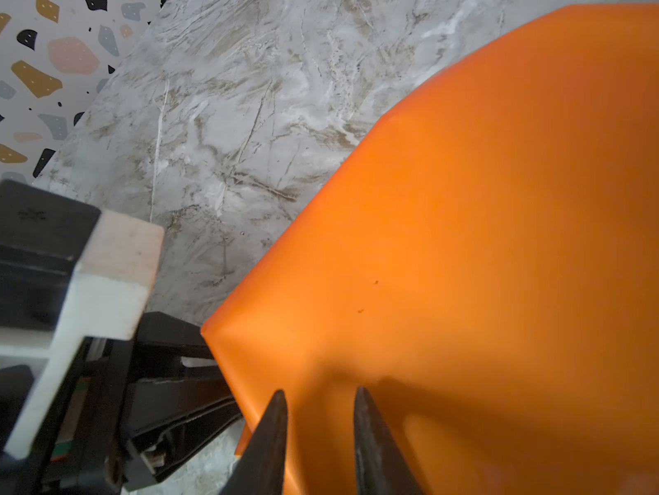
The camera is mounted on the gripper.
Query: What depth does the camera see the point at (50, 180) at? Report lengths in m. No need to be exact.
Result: Around 0.40 m.
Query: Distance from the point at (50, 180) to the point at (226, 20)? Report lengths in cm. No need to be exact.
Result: Around 34 cm.
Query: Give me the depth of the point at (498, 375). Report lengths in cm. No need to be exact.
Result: Around 8 cm.
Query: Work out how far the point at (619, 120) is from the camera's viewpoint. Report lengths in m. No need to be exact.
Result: Around 0.09 m.
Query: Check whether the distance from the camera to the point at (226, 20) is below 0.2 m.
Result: Nope.
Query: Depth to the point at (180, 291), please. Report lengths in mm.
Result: Around 244 mm.
